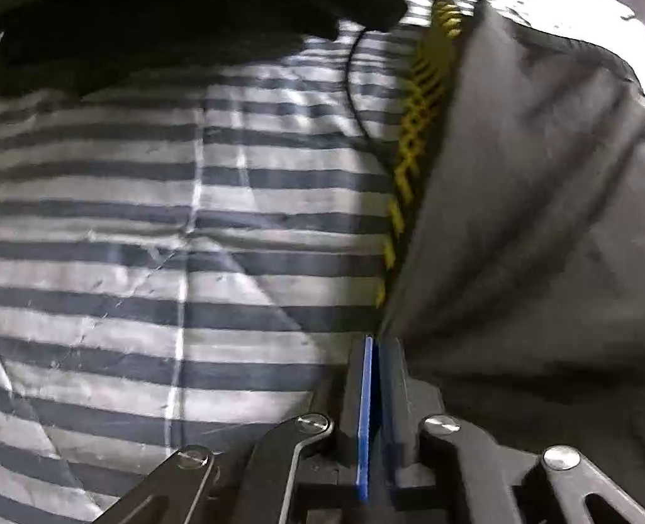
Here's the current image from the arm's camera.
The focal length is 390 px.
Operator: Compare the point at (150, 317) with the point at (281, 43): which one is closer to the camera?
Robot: the point at (150, 317)
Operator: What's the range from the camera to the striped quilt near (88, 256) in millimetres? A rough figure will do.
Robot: 140mm
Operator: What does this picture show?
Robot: It shows a dark gripper at the edge of a dark grey fabric item lying on a wrinkled striped sheet.
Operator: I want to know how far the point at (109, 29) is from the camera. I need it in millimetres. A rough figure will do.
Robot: 139mm
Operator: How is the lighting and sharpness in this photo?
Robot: The lighting is uneven, with a bright patch at the top right and darker areas elsewhere, and the image is somewhat soft.
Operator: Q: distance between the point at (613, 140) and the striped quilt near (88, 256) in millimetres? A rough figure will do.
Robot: 293mm
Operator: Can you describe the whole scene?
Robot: A dark gripper with round metal pins reaches in from the bottom of the view, over a creased sheet with dark and light stripes. On the right is a dark grey piece of fabric, with a black and yellow patterned strip running along its left edge. A black shape and a thin dark cord are visible near the top.
